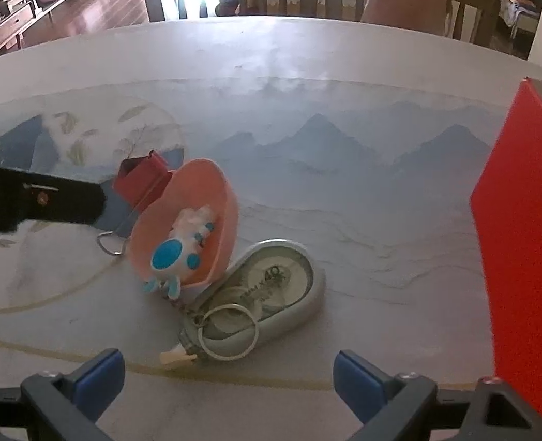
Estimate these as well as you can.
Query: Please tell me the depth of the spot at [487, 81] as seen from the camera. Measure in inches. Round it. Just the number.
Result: 15
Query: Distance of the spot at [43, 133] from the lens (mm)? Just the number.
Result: 321
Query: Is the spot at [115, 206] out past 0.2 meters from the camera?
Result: yes
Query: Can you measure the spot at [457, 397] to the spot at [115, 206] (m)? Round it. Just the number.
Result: 0.24
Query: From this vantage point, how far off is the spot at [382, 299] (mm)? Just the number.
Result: 208
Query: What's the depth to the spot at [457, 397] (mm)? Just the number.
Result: 74
